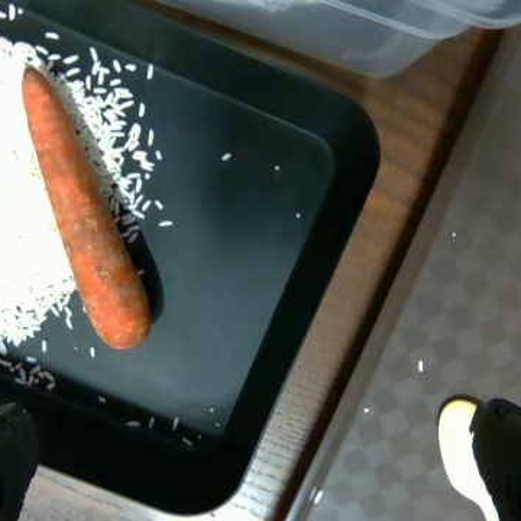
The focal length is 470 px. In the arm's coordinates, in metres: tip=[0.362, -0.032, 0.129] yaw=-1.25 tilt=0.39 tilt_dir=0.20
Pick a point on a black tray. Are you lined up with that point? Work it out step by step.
Black tray: pixel (239, 265)
Spot straight below the gripper: (235, 312)
Offset right in the picture ≈ 0.002 m
Offset up in the picture ≈ 0.022 m
Picture right, in the arm's axes = (cos(yaw), sin(yaw)) = (cos(-1.25), sin(-1.25)) = (0.315, -0.949)
Picture up, in the arm's axes = (-sin(yaw), cos(yaw)) = (0.949, 0.315)
Move = offset right × picture right + offset up × picture up = 0.002 × (0.315, -0.949) + 0.022 × (0.949, 0.315) = (0.022, 0.005) m
New position = tip + move = (0.362, -0.032) + (0.022, 0.005) = (0.384, -0.027) m
Length of the move = √(0.022² + 0.005²) = 0.023 m
Lined up (within 0.02 m)? 0.023 ≥ 0.02, so no
